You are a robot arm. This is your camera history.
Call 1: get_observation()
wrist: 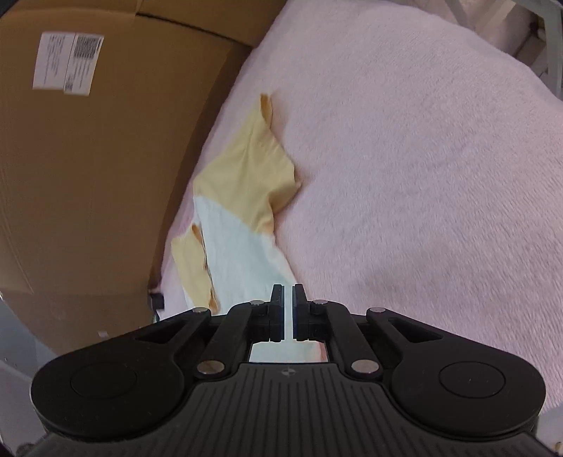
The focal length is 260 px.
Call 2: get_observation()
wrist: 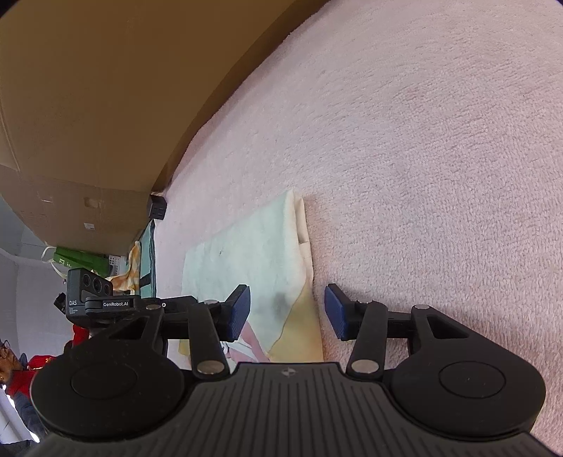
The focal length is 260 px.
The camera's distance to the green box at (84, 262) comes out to 1.100 meters.
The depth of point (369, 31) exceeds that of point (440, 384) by 0.113 meters.
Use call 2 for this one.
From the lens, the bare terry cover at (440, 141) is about 0.118 meters away.
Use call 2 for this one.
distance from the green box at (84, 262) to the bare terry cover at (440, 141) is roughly 1.548 meters
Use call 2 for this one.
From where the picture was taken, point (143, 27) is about 0.182 meters away.
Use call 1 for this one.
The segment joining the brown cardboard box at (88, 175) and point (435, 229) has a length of 0.445 meters.
